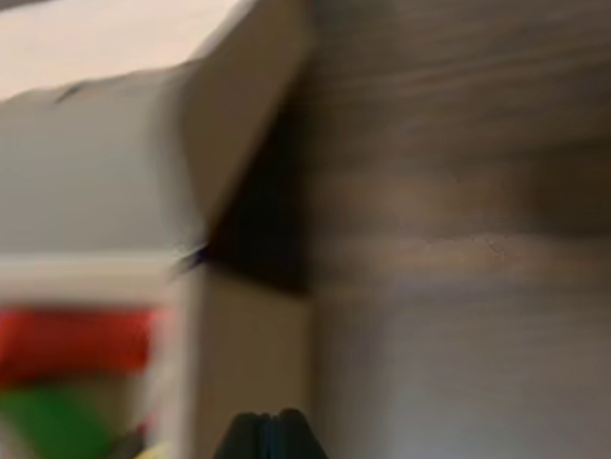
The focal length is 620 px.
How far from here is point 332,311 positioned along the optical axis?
0.777 feet

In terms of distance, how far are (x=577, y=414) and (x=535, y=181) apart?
0.079 metres

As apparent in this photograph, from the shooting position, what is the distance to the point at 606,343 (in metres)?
0.206

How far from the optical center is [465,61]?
24.0 cm

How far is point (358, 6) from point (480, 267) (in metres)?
0.119

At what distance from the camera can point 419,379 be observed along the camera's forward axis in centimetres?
22.2

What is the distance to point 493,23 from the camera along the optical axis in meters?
0.239

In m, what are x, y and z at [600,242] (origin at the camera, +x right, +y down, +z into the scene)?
(0.099, 0.005, 0.213)

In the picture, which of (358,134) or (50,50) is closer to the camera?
(358,134)

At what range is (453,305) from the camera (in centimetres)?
22.3

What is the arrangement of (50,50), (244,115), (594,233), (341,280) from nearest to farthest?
(244,115) < (594,233) < (341,280) < (50,50)

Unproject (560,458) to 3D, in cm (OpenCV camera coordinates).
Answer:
(8.2, 7.4, 20.4)

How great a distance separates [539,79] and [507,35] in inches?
0.86

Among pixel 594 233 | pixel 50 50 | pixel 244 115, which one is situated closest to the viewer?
pixel 244 115

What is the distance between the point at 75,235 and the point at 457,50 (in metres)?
0.159

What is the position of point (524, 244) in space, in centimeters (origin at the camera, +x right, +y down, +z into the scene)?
(7.6, 0.5, 22.0)

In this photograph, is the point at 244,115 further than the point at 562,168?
No

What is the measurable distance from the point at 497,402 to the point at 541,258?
0.170 ft

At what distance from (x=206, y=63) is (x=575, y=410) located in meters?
0.159

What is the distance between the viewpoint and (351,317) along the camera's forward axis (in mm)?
234

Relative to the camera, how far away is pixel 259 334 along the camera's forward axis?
18.9 centimetres

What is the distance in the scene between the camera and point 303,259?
0.803 ft

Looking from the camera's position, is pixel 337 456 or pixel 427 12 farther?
pixel 427 12
